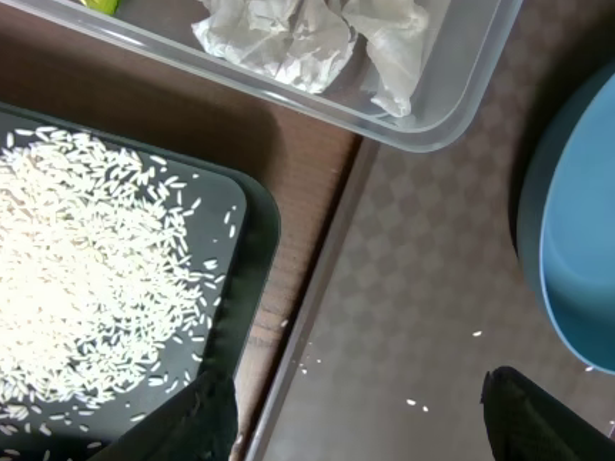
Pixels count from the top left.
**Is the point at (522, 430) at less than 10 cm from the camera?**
Yes

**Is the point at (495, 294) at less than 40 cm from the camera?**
Yes

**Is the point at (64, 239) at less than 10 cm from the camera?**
No

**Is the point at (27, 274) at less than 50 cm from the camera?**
Yes

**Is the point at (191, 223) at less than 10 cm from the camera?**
No

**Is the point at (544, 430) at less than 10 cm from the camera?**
Yes

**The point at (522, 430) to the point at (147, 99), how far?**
19.6 cm

